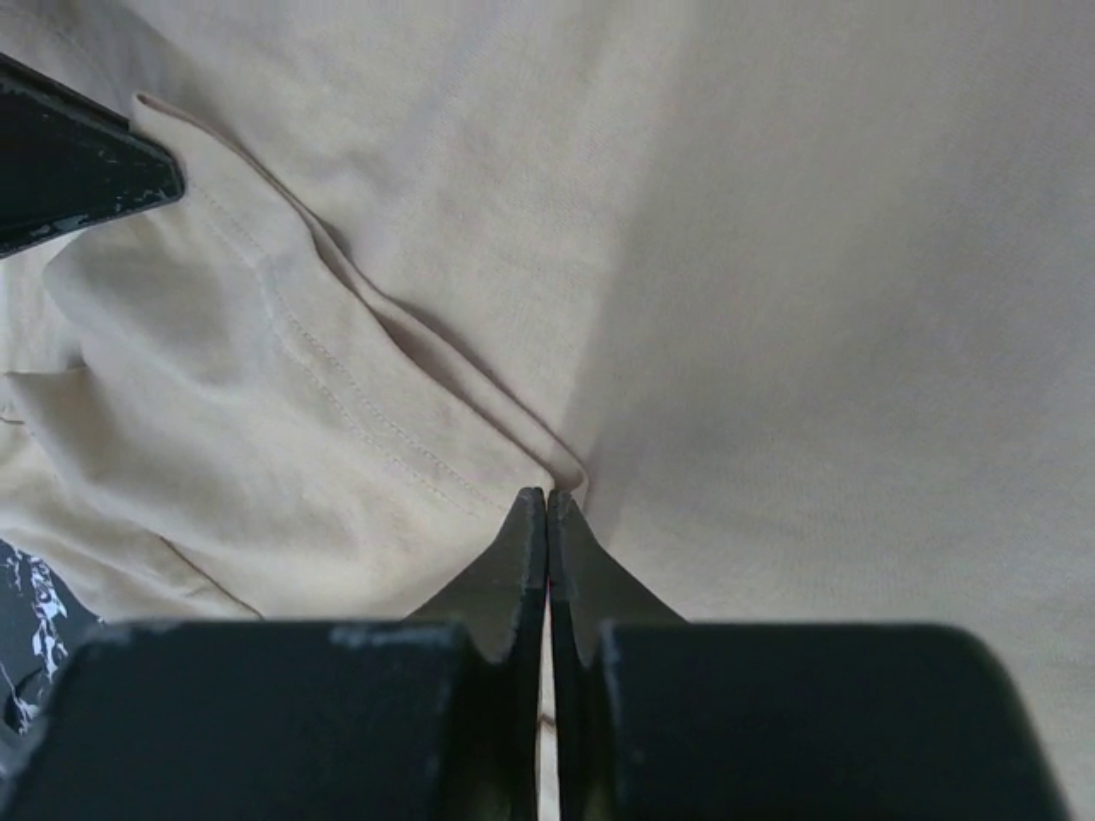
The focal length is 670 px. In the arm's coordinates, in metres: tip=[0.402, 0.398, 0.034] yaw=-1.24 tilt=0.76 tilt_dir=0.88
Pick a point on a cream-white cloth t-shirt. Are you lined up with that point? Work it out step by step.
Cream-white cloth t-shirt: at (743, 264)
Where the gripper would land if lowered vertically: (581, 480)
Offset right in the image ≈ 0.037 m
Offset up in the image ≈ 0.052 m
Image right, in the arm's axes = (cos(yaw), sin(yaw)) = (cos(-1.24), sin(-1.24)) = (0.325, -0.946)
Image up, in the arm's axes = (-sin(yaw), cos(yaw)) = (0.946, 0.325)
Move = offset right × image right + offset up × image up = 0.037 × (0.325, -0.946) + 0.052 × (0.946, 0.325) = (0.061, -0.018) m
Target = tip + move = (0.402, 0.398) + (0.061, -0.018) = (0.463, 0.380) m
Length of the move = √(0.061² + (-0.018)²) = 0.064 m
Lined up (within 0.02 m)? 0.064 ≥ 0.02, so no
